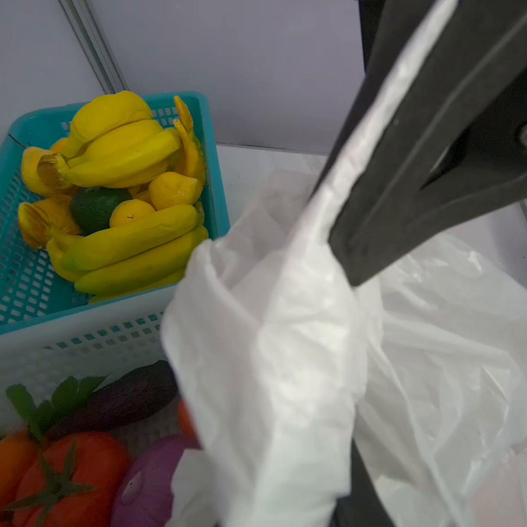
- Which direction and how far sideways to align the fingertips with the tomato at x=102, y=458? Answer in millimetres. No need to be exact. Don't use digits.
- left: one hundred fifty-eight millimetres
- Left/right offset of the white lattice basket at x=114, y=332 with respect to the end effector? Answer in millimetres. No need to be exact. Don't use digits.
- left: one hundred sixty-seven millimetres
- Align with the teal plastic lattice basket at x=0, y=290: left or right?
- left
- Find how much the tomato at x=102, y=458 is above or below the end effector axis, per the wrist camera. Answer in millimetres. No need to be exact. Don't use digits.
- down: one hundred forty-five millimetres
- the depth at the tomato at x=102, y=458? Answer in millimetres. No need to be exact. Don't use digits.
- two hundred thirty-one millimetres
